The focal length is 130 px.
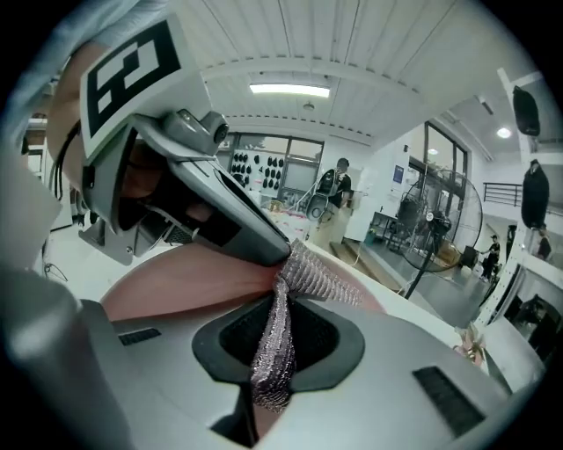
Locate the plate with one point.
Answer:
[190,284]

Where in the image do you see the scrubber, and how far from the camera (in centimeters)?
(316, 274), 12.0 centimeters

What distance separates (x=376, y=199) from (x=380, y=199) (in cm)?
10.9

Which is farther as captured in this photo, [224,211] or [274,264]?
[274,264]

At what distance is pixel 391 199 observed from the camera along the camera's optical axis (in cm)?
287.8

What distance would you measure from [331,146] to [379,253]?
2.744 metres

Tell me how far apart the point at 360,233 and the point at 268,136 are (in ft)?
11.651

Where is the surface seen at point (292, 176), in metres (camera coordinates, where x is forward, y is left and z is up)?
(3.516, -0.271, 1.408)

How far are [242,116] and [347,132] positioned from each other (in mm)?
2831

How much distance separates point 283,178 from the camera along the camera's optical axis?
3568 mm

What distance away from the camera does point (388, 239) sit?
2.989 m

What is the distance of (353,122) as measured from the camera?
2301mm

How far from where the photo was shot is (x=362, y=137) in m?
2.638

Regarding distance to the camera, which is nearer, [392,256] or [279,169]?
[392,256]

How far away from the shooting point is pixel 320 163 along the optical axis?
3.129m

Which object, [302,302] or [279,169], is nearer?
[302,302]

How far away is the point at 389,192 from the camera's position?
285.7 cm

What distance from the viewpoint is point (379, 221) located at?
2.981 metres

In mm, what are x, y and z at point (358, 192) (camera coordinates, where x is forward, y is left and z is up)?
(2592, -1638, 740)
